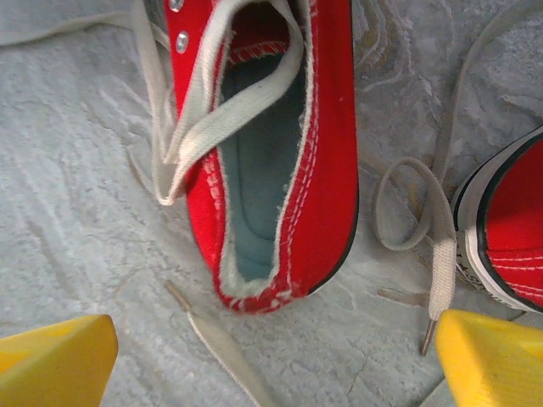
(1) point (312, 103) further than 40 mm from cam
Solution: Yes.
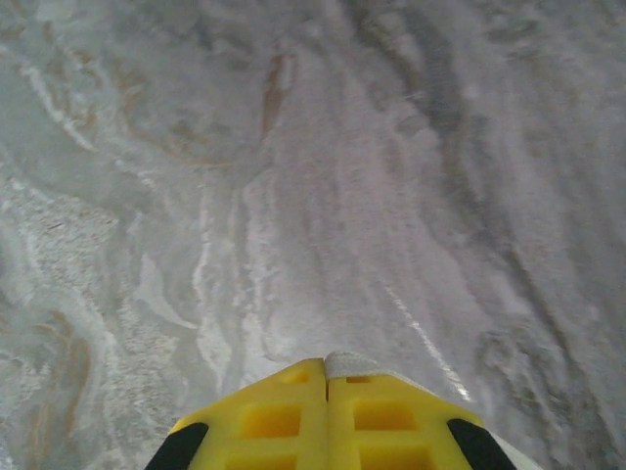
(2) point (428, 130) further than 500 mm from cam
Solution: No.
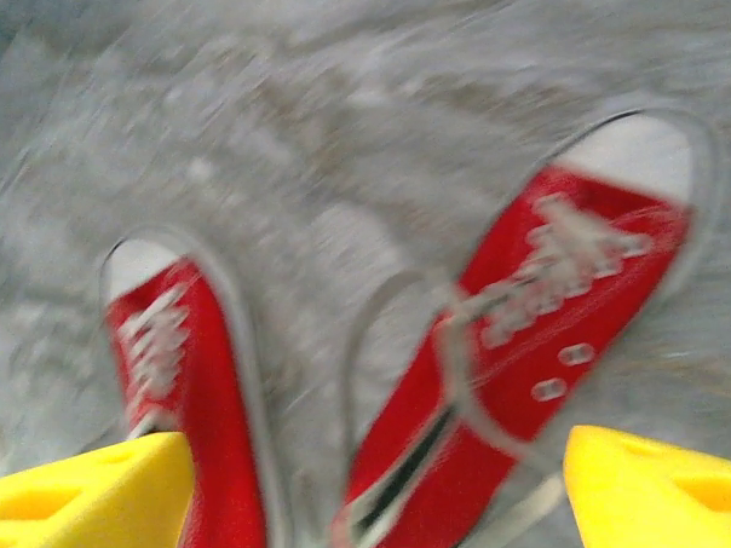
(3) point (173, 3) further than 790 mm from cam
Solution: No.
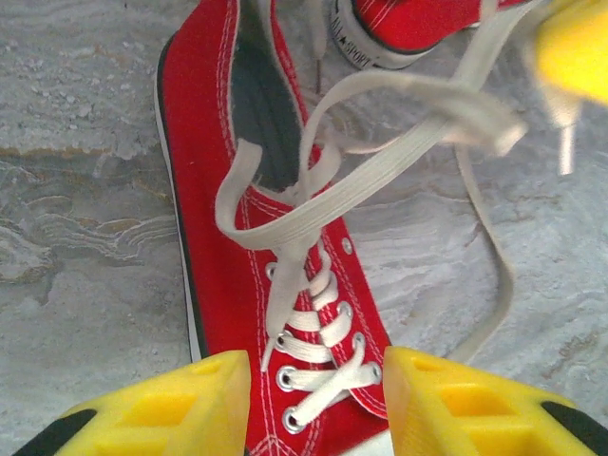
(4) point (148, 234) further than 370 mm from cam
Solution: No.
